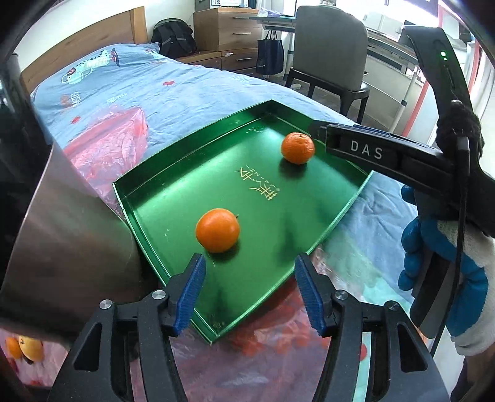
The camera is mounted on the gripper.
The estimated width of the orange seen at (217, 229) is 4.1cm.
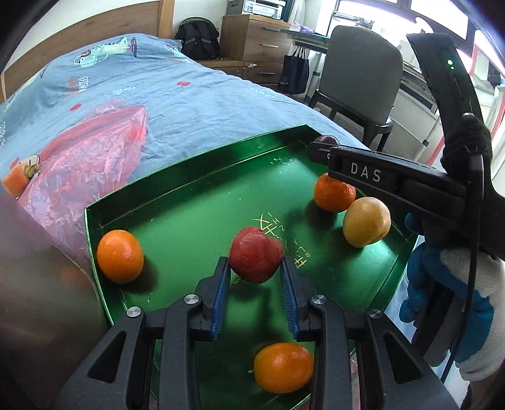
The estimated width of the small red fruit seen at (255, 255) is 3.0cm.
